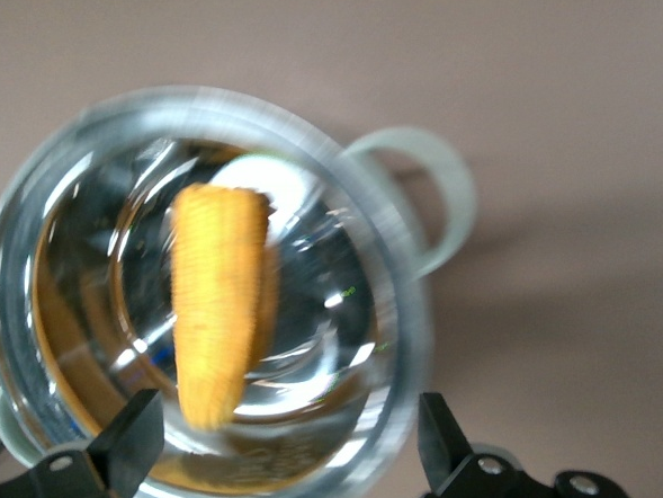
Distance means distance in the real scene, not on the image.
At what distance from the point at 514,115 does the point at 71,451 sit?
0.30m

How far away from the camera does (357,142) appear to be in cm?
31.7

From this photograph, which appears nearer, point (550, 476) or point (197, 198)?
point (197, 198)

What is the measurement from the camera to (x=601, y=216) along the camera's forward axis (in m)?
0.30

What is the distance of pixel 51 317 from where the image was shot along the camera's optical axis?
0.819 feet

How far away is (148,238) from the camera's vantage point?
0.29 metres

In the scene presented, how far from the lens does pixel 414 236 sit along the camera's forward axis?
0.32 meters

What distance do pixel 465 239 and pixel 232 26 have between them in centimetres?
23.1

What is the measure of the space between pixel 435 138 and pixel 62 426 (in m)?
0.30

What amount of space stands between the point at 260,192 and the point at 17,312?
15.0cm

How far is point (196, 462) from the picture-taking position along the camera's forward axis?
26.3 centimetres

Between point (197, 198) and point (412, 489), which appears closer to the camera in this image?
point (197, 198)

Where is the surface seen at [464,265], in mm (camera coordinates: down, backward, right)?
(12, -320, 97)

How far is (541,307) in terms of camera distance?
0.32m

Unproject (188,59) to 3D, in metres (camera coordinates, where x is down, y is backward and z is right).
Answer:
(-0.144, -0.325, -0.108)

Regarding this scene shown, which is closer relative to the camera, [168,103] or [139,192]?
[168,103]

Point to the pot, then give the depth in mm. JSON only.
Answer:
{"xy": [394, 311], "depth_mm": 215}

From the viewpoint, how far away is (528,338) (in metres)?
0.32

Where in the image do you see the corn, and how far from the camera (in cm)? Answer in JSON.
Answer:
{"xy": [220, 300], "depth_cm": 23.7}
